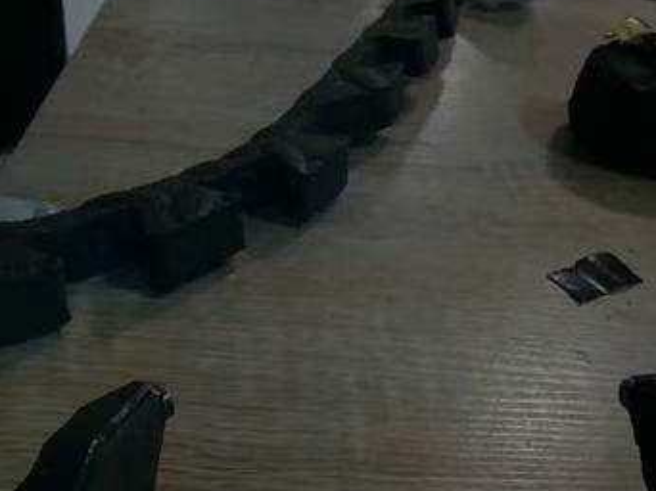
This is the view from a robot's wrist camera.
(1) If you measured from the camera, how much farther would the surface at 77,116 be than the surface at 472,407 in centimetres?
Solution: 12 centimetres.
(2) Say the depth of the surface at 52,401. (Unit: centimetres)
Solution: 18 centimetres.
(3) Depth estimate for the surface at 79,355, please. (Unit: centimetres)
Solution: 19 centimetres.
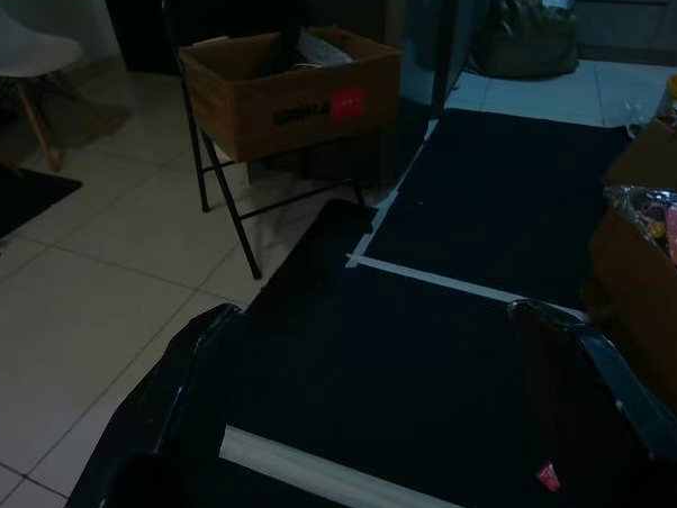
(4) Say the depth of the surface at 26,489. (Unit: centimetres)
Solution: 89 centimetres.
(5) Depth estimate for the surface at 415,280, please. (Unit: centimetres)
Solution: 126 centimetres.
